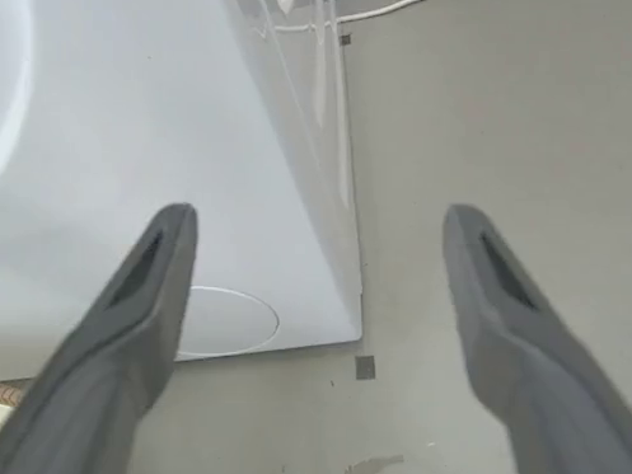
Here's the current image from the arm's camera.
The spot at pixel column 47, row 454 and the spot at pixel column 10, row 248: which is further from the camera? the spot at pixel column 10, row 248
Which is the far one, the spot at pixel column 426, row 0 or the spot at pixel column 3, row 15? the spot at pixel column 426, row 0
Going by depth from the camera, is the spot at pixel column 260, row 285 the nearer one relative to the spot at pixel column 364, row 163? yes
I want to know how far the spot at pixel column 567, row 99 is from the camera. In cm, please. 65.0 centimeters
